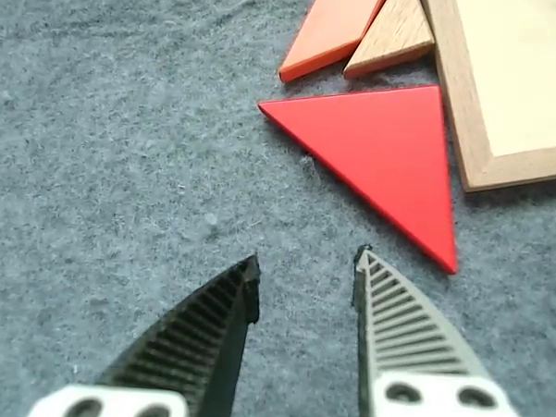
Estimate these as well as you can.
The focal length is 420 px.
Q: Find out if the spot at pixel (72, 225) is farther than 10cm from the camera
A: yes
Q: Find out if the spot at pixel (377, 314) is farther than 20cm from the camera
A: no
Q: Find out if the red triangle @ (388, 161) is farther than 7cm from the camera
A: yes
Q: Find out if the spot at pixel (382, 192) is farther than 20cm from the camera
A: no
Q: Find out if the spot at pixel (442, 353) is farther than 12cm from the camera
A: no
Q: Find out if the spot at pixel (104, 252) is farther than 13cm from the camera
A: yes
